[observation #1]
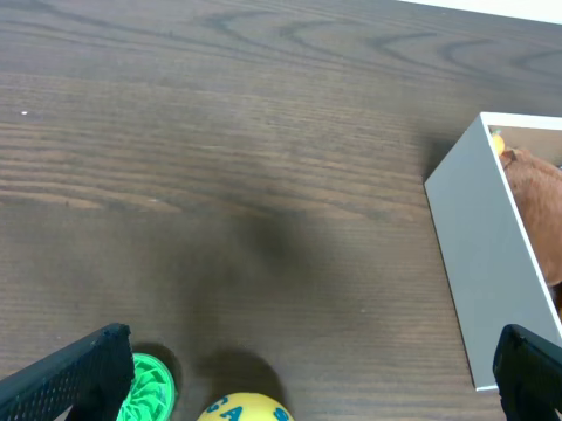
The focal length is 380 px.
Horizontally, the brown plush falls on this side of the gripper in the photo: right
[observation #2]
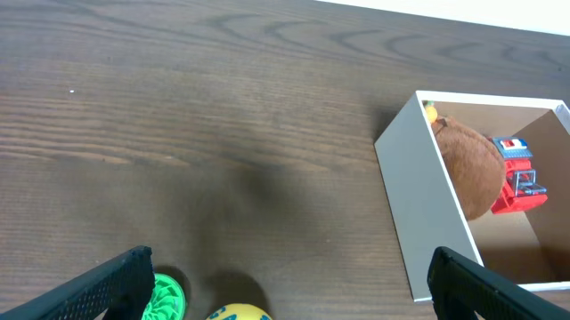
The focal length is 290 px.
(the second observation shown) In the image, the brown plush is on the right.
